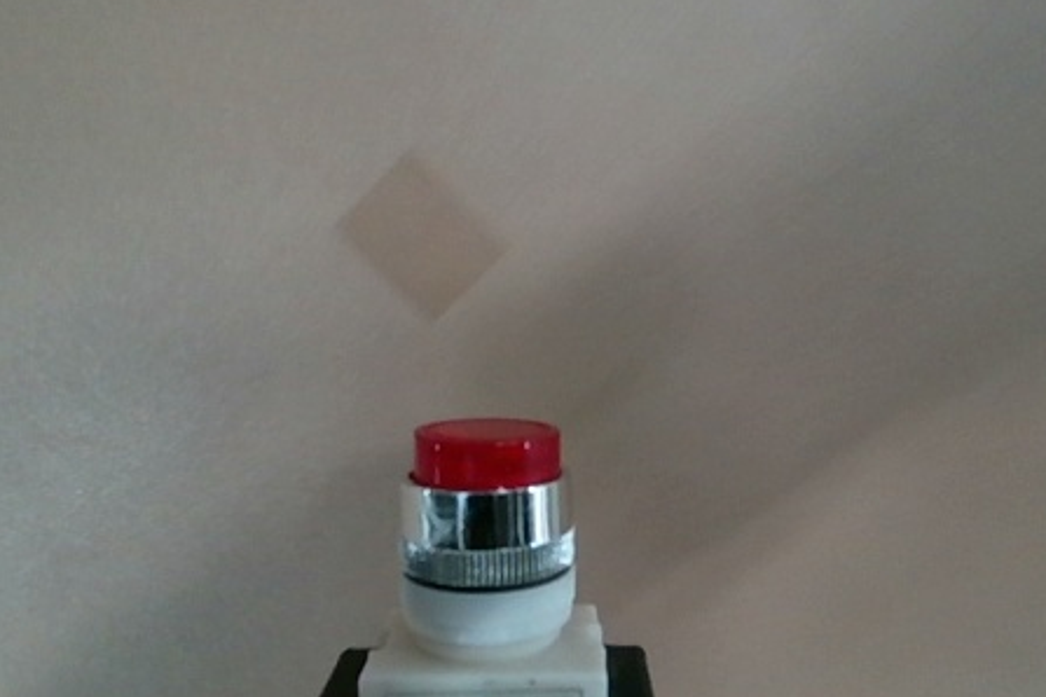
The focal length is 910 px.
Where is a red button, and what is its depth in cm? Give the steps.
Position in the image: (483, 452)
Edge pixels: (415, 454), (560, 454)
Apparent span = 560 - 415 = 145 px
Actual span: about 2.3 cm
Depth = focal length * actual span / apparent span = 910 * 2.3 / 145 = 14.4 cm
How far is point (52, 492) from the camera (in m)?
0.20
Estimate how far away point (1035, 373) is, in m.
0.21
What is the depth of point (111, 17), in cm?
18.1
